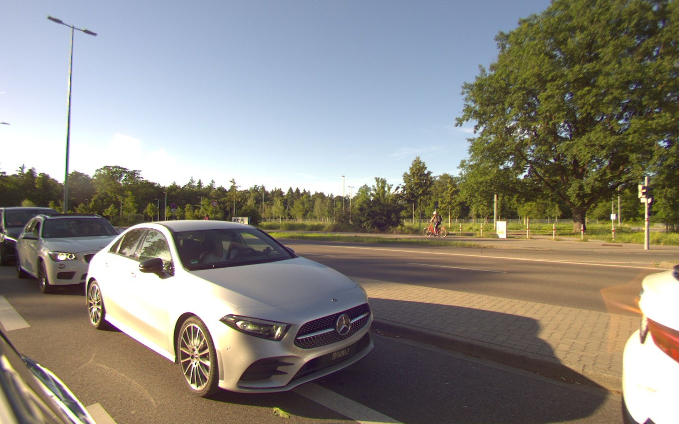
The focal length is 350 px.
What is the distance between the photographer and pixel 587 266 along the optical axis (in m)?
9.81

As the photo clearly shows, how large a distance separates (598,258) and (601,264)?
2.08 m

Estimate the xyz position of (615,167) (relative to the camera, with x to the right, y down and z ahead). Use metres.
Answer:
(23.48, -3.49, 29.41)

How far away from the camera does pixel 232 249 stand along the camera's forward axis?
492 cm

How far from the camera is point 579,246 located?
60.7 feet

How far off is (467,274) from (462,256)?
13.4ft

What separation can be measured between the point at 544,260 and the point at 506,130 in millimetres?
24058

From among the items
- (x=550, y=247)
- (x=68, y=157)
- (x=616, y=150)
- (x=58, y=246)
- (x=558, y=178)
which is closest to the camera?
(x=58, y=246)

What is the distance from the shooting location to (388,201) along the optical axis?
32.3 meters

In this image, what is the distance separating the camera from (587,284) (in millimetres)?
7246

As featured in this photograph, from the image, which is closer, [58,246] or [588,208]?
[58,246]

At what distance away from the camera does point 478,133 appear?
3365 cm

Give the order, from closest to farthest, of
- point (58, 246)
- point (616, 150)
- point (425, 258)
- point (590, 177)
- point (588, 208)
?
point (58, 246), point (425, 258), point (616, 150), point (590, 177), point (588, 208)

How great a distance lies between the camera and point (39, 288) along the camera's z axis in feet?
23.0

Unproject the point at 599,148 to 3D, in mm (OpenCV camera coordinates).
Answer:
(17951, -4098, 23845)

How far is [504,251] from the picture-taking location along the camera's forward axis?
15839 millimetres

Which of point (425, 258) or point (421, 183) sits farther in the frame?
point (421, 183)

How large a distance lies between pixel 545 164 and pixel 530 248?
73.7ft

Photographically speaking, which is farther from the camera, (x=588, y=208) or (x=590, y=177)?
(x=588, y=208)

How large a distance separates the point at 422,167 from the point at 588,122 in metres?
12.8

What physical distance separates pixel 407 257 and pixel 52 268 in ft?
33.1

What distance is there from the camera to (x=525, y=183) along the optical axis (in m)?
34.2

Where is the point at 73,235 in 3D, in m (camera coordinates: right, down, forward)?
(-5.82, 0.54, 7.87)
